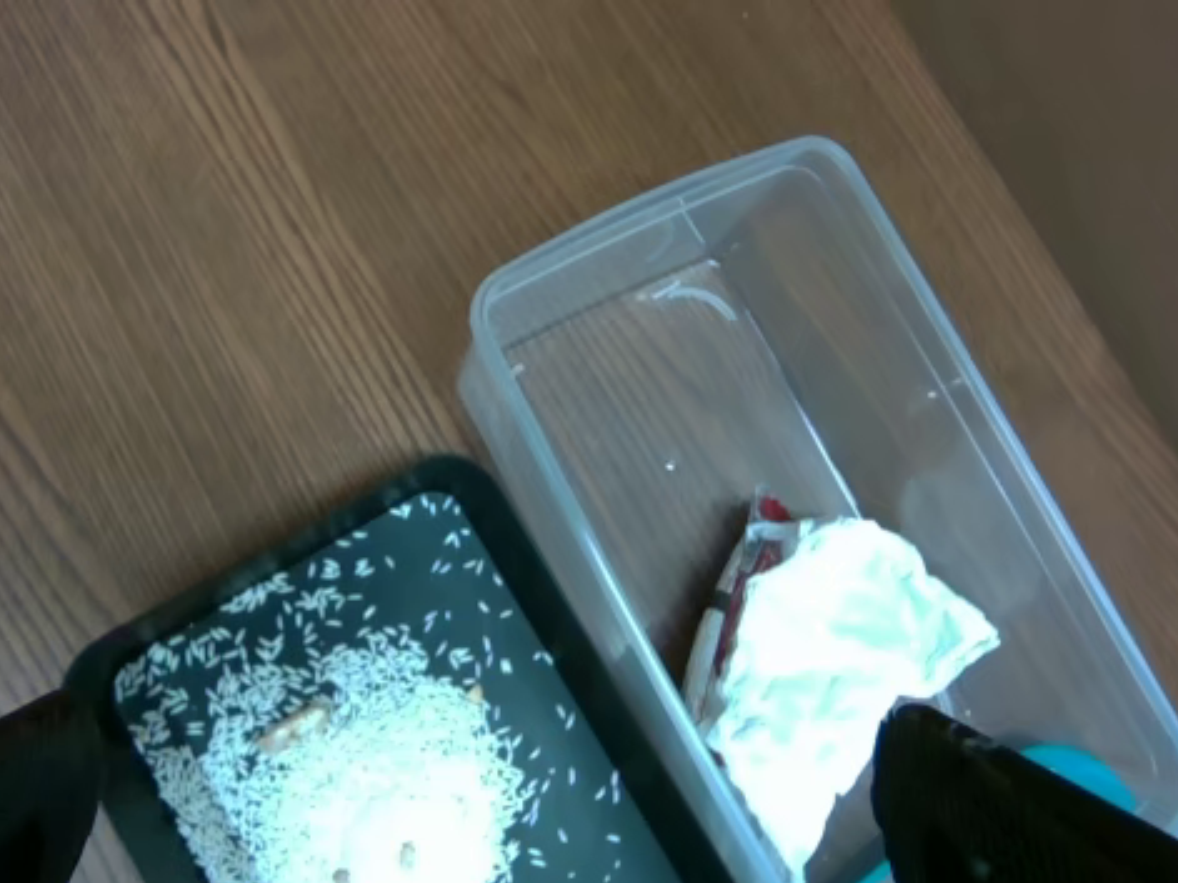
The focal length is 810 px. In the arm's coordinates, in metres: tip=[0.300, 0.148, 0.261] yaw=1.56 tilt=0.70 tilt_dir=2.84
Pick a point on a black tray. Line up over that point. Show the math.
Black tray: pixel (471, 514)
Going straight down, the gripper lands at: (342, 655)
Gap right in the image ≈ 0.054 m
Gap up in the image ≈ 0.064 m
Image right, in the arm's axes = (cos(yaw), sin(yaw)) = (cos(1.56), sin(1.56)) = (0.011, 1.000)
Image up, in the arm's axes = (-sin(yaw), cos(yaw)) = (-1.000, 0.011)
Move = gap right × image right + gap up × image up = 0.054 × (0.011, 1.000) + 0.064 × (-1.000, 0.011) = (-0.063, 0.055) m
New position = tip + move = (0.300, 0.148) + (-0.063, 0.055) = (0.237, 0.203) m
Distance to move = √((-0.063)² + 0.055²) = 0.084 m
Lined up to begin with (within 0.02 m)? 0.084 ≥ 0.02, so no
